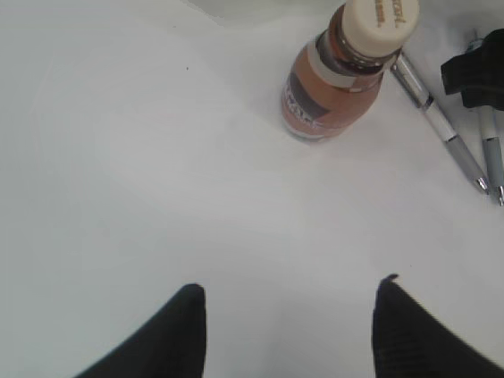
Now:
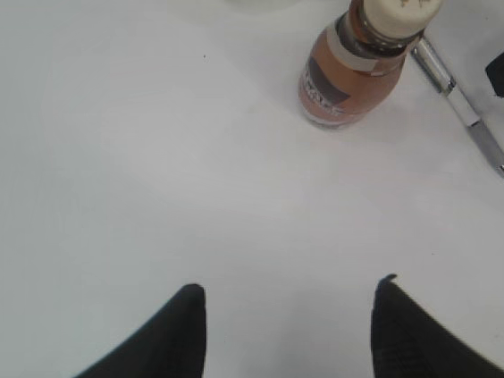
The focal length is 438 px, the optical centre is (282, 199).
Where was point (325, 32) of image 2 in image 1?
[306, 49]
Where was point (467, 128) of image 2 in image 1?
[445, 142]
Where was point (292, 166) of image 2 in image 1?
[274, 179]
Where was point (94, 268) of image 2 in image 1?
[72, 281]
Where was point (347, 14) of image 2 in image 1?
[326, 33]
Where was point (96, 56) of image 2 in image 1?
[77, 68]
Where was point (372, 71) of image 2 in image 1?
[350, 88]
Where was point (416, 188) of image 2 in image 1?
[396, 200]
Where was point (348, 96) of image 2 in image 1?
[328, 110]
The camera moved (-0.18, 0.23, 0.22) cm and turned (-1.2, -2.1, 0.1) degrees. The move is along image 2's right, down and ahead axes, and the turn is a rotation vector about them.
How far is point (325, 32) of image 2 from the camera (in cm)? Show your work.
Match in image 1: (306, 49)
Lens distortion: small
With the camera's turn undone = (306, 49) rotated by (1.2, 2.1, -0.1) degrees = (322, 38)
Parallax in y = 38 - 32 = 6 px, too small to triangulate
Depth by eye ≈ 25.8 cm
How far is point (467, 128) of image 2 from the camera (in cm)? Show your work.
Match in image 1: (445, 142)
Lens distortion: small
With the camera's turn undone = (445, 142) rotated by (1.2, 2.1, -0.1) degrees = (464, 131)
Parallax in x = 464 - 467 = -3 px, too small to triangulate
Depth by eye ≈ 35.8 cm
